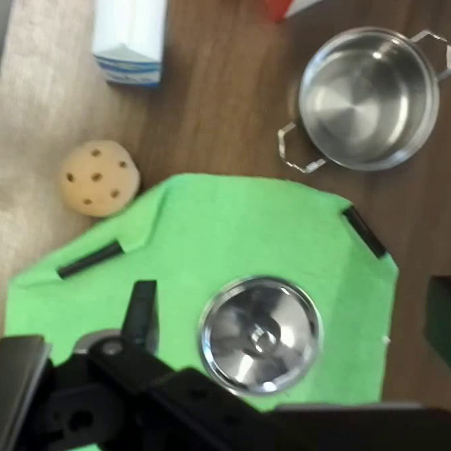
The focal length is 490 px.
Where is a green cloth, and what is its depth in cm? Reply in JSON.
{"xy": [212, 230], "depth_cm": 37.4}
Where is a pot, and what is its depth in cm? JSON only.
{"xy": [370, 91], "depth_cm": 36.5}
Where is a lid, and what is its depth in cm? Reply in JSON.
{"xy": [260, 334], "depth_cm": 38.3}
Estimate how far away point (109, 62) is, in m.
0.282
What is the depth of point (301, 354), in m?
0.387
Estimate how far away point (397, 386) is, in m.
0.401
